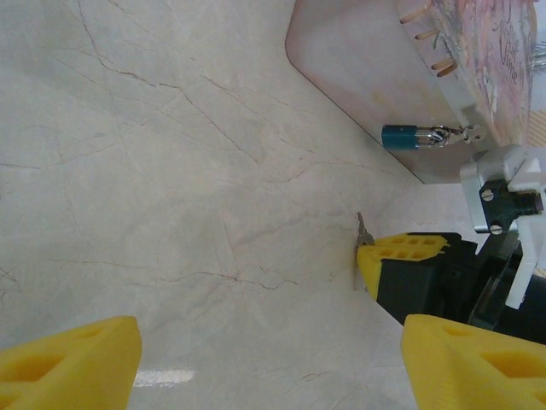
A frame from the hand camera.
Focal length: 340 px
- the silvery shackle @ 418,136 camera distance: 24.3cm
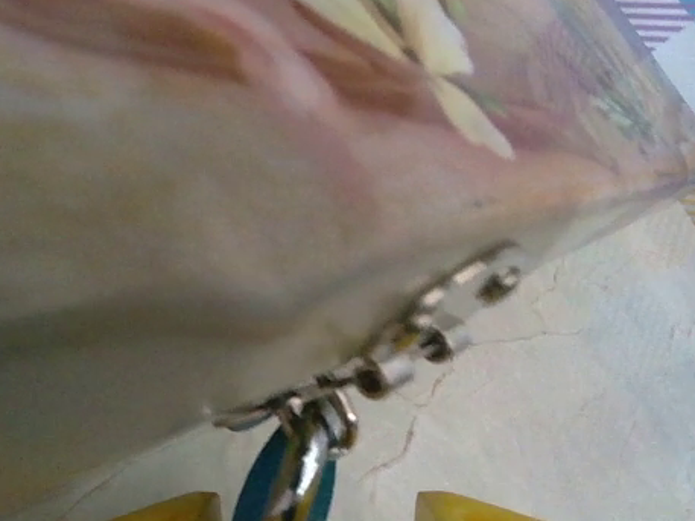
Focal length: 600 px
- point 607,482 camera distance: 20.9cm
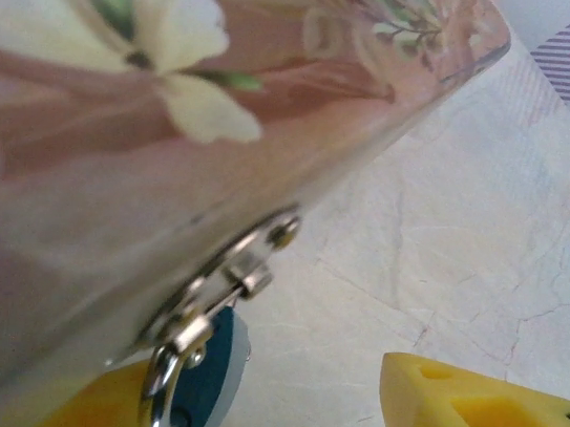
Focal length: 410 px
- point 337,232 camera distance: 16.8cm
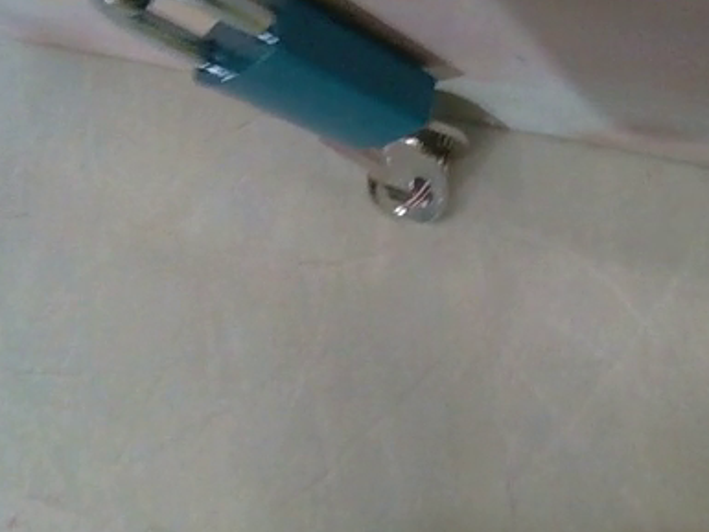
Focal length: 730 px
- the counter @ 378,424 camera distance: 11.7cm
